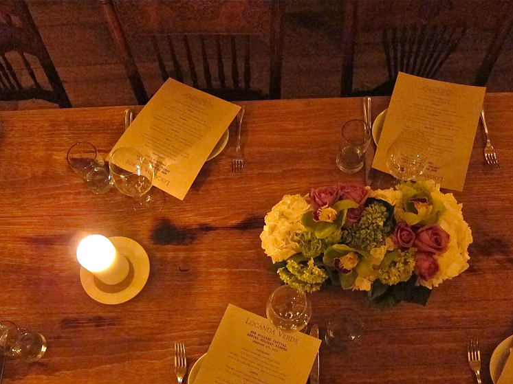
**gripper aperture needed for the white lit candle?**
Looks like 6.5 centimeters.

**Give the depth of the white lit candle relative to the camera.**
Depth: 101.0 centimeters.

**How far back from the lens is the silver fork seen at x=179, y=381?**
The silver fork seen at x=179, y=381 sits about 101.8 centimeters away.

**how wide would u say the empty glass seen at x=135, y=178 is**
My estimate is 9.2 centimeters.

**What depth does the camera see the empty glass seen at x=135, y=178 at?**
I'd say 116.2 centimeters.

